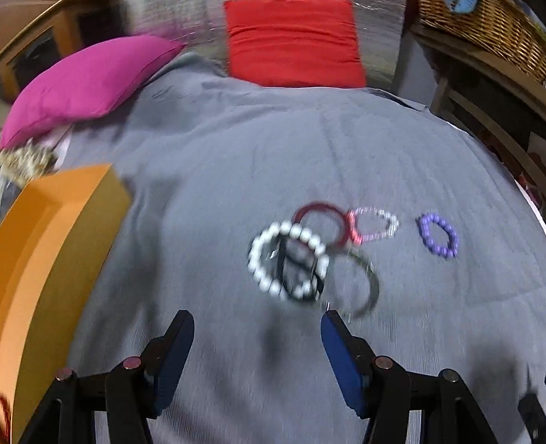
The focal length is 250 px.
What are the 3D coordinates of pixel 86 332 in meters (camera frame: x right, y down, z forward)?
(-0.159, 0.089, 0.149)

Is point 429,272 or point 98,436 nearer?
point 98,436

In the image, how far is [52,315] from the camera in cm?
12.8

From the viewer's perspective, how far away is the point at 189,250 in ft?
0.72

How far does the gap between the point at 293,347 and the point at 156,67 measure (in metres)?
0.56

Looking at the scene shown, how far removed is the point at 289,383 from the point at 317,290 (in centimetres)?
7.5

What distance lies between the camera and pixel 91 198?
0.611 feet

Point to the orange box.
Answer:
(36, 265)

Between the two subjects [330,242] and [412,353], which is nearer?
[412,353]

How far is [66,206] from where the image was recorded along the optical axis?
0.872ft

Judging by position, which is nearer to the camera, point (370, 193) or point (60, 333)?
point (60, 333)

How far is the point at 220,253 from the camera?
21.7 cm

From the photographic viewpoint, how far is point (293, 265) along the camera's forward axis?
204mm

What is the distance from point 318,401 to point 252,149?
0.971 feet

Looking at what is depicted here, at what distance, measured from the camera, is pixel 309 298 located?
18.5 cm

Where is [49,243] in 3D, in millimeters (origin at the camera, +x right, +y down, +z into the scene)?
(-291, 17, 222)

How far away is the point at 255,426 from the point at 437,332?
16.4 centimetres

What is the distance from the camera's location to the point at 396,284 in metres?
0.19
